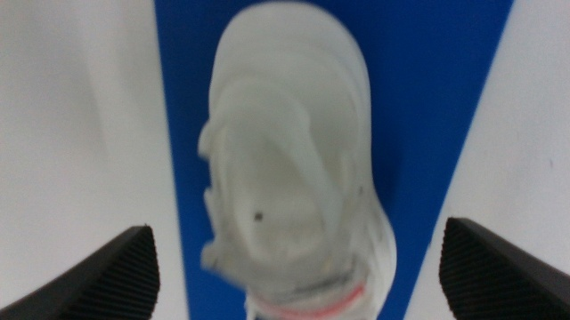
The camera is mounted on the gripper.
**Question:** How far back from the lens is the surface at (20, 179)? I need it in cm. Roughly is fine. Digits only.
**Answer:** 17

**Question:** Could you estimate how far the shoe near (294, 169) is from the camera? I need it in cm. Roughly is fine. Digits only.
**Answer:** 13

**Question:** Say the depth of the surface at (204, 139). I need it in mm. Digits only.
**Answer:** 136

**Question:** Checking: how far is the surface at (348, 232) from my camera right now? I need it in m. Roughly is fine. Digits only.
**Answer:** 0.13

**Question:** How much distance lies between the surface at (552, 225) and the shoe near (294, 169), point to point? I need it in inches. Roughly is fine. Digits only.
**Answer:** 3

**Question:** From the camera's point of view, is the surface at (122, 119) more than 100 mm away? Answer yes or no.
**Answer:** yes

